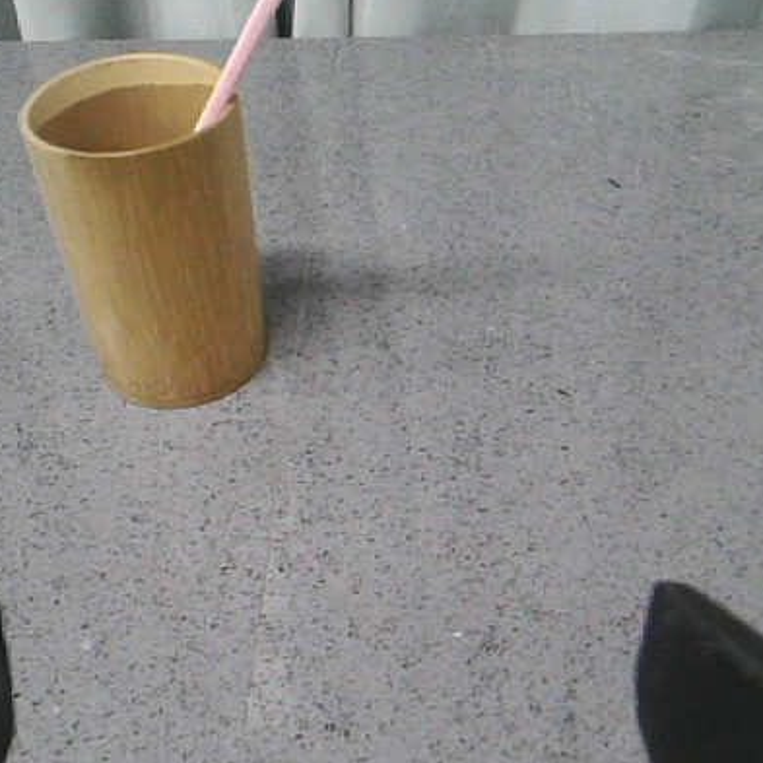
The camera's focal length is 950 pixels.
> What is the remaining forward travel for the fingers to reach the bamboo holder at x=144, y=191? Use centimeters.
approximately 25.1 cm
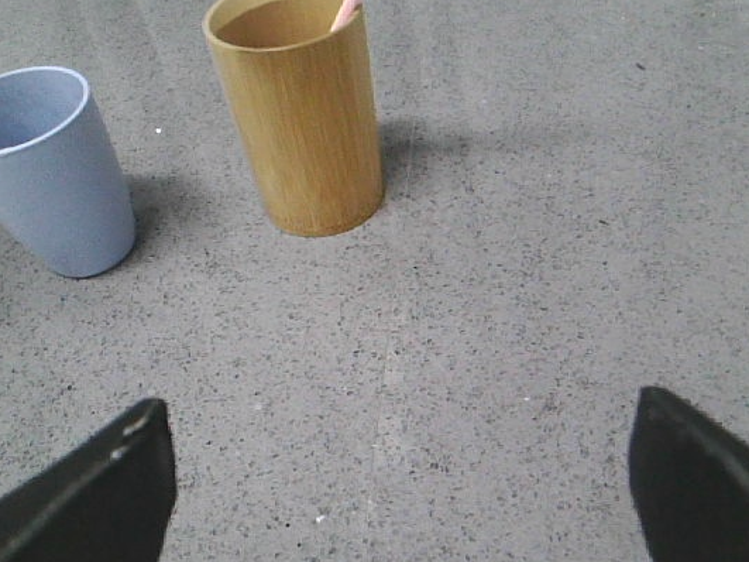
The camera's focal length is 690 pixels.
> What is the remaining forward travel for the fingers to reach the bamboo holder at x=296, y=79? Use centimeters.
approximately 25.5 cm
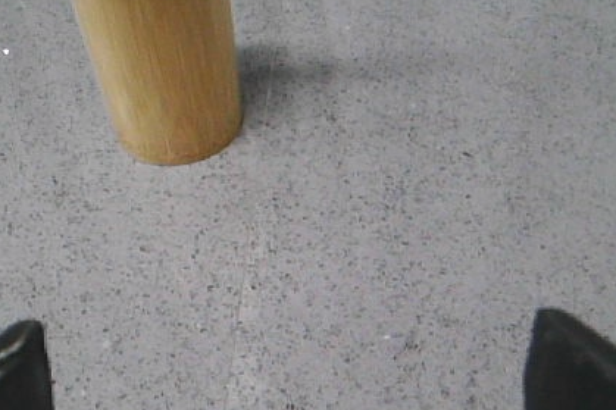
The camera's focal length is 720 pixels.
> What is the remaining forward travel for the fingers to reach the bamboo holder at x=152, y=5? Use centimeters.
approximately 25.4 cm
